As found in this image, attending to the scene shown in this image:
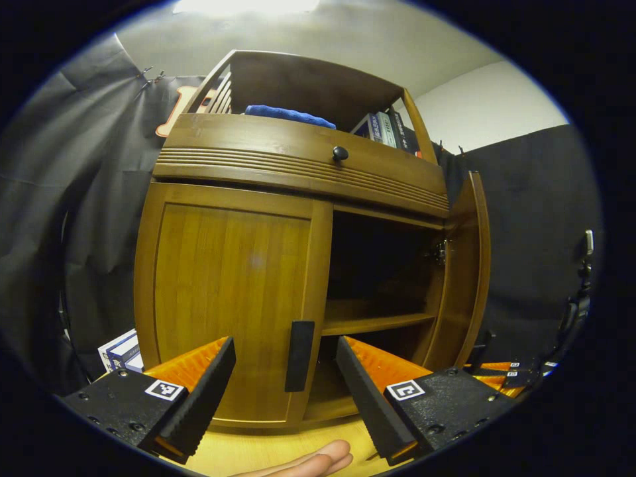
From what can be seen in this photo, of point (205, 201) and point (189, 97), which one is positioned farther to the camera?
point (189, 97)

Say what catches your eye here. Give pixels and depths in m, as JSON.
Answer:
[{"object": "round knob", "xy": [340, 154], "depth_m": 0.302}, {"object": "inner shelf", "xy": [374, 321], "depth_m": 0.356}, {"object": "blue cloth", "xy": [288, 115], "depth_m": 0.325}]

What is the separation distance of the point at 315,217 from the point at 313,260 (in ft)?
0.22

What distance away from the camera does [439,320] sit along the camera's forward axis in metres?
0.36

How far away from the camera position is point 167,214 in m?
0.22

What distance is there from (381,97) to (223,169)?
617 mm

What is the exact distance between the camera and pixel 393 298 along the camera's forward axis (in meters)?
0.53

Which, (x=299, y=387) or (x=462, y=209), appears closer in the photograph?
(x=299, y=387)

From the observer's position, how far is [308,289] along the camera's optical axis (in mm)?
279

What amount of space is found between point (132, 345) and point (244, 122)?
501 millimetres

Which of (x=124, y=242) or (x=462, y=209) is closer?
(x=462, y=209)

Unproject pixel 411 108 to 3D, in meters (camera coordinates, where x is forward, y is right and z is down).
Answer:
(0.475, 0.296, -0.431)

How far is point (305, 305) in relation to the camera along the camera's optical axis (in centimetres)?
27.5

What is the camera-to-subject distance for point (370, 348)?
12.6cm

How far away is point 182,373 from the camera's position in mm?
73

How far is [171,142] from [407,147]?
55.9 centimetres

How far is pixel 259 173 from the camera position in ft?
0.89

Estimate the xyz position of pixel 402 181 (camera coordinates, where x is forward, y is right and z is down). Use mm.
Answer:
(356, 158, -118)
